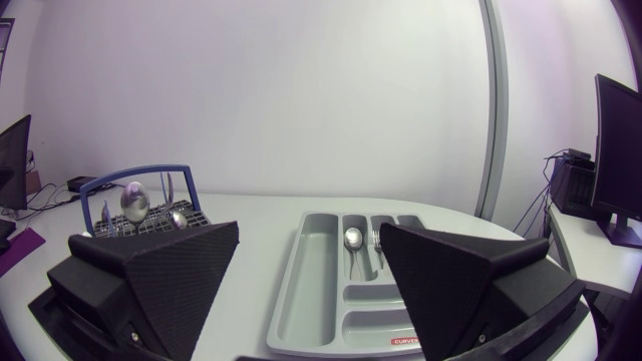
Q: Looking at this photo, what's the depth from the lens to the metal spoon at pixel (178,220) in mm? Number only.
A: 303
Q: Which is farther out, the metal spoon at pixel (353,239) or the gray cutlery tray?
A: metal spoon
